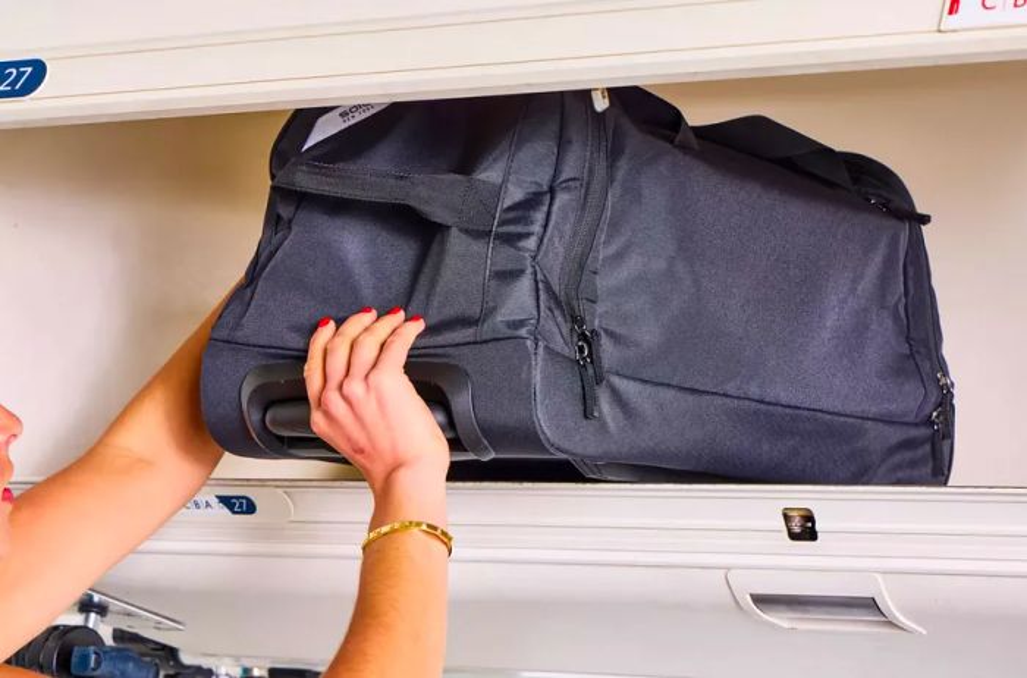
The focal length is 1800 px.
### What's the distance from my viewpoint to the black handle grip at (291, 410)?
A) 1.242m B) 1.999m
A

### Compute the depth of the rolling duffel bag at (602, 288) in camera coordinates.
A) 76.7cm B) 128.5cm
B

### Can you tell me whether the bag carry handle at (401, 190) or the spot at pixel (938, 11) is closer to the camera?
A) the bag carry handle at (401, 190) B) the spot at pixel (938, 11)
B

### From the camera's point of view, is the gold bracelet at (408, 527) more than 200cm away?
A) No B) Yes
A

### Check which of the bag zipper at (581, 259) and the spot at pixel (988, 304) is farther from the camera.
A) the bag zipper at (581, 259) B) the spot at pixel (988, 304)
B

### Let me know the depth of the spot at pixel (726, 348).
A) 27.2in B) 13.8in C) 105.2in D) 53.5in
D

